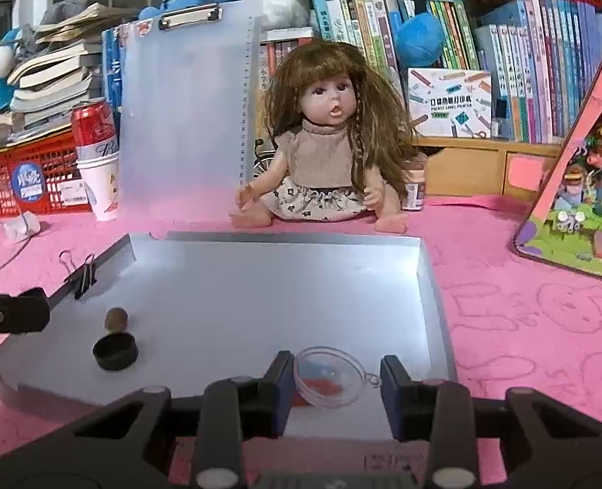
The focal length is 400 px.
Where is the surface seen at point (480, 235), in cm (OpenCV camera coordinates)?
(20.6, -1.2, 43.7)

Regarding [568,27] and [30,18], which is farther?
[30,18]

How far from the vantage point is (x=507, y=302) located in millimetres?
309

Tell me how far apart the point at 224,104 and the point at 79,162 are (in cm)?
24.0

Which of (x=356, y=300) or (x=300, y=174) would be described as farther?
(x=300, y=174)

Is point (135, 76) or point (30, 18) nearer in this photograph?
point (135, 76)

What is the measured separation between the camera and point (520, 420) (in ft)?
0.220

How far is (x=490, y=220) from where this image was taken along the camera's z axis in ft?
1.572

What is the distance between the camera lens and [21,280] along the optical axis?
40.4cm

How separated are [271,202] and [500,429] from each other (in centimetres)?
45.7

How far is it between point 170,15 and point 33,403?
1.773ft

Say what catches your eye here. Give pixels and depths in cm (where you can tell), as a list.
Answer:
- brown nut (116,320): 29.5 cm
- clear plastic half-sphere (328,375)

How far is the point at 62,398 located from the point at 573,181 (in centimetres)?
45.5

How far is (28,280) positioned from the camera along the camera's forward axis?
0.403 metres

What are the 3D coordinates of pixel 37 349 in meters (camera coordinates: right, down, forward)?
(-0.210, 0.078, 0.263)

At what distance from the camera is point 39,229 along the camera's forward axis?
55.4 cm

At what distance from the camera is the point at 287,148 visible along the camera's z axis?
0.510 metres

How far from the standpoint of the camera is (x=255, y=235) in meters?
0.387
